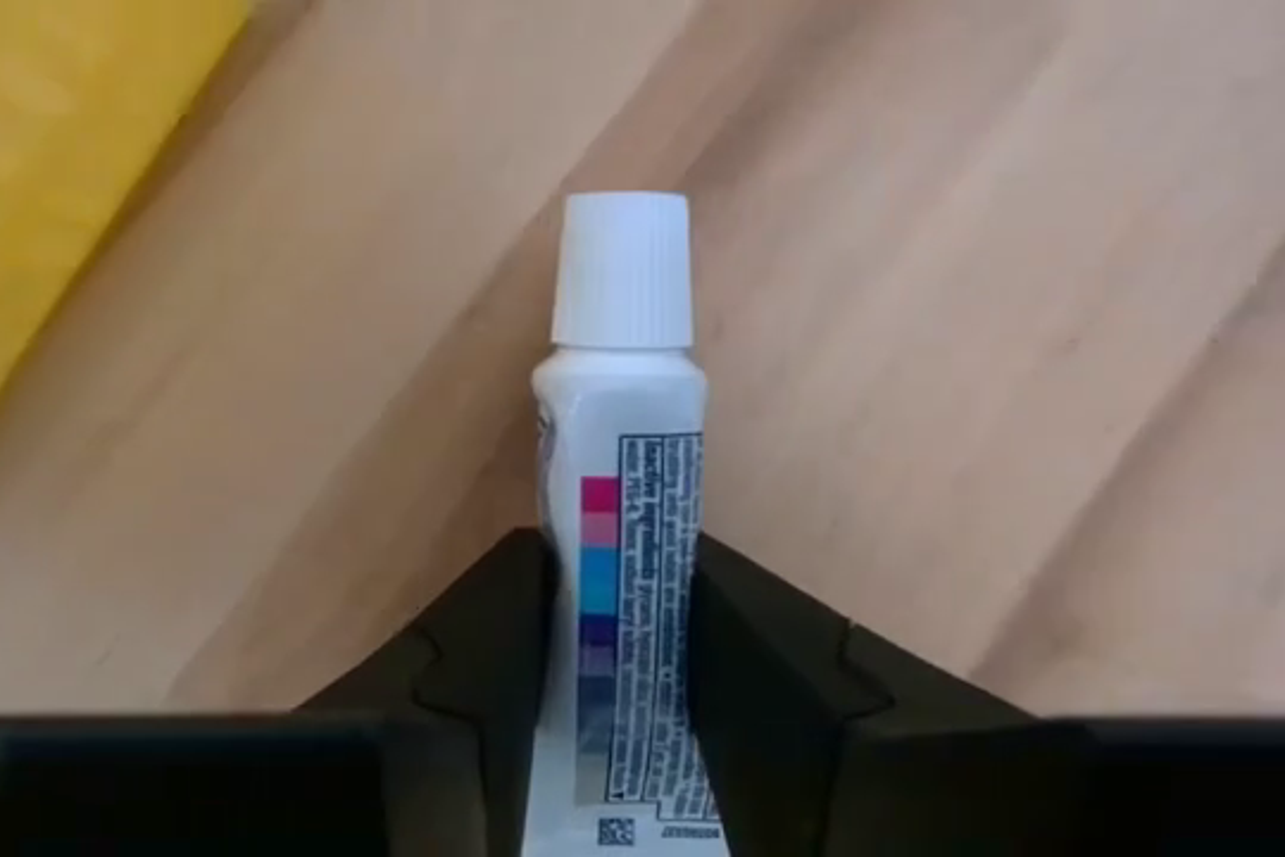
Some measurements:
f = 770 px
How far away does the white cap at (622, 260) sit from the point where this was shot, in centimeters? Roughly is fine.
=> 9cm, roughly.
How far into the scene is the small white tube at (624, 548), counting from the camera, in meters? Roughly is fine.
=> I'd say 0.09m.
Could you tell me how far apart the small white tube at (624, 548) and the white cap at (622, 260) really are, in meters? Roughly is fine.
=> They're about 0.03m apart.
